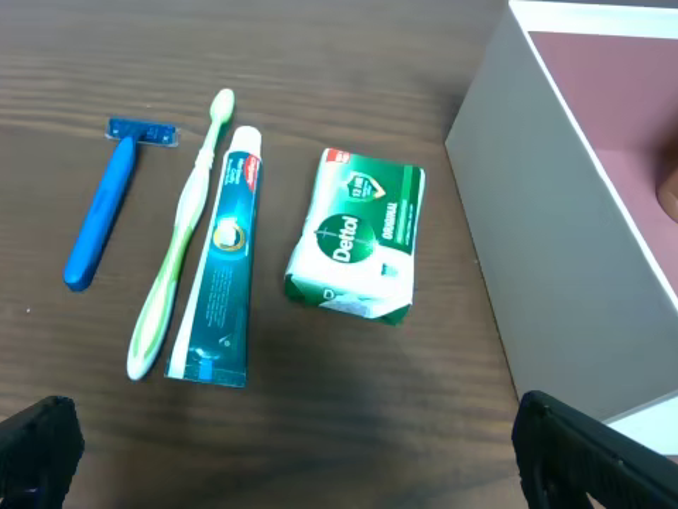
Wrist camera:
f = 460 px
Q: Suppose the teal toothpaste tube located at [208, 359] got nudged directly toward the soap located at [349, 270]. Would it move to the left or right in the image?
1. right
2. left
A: 1.
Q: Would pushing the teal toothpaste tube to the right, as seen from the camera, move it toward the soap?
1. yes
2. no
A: 1.
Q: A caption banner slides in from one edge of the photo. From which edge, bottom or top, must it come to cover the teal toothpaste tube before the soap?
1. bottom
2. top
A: 1.
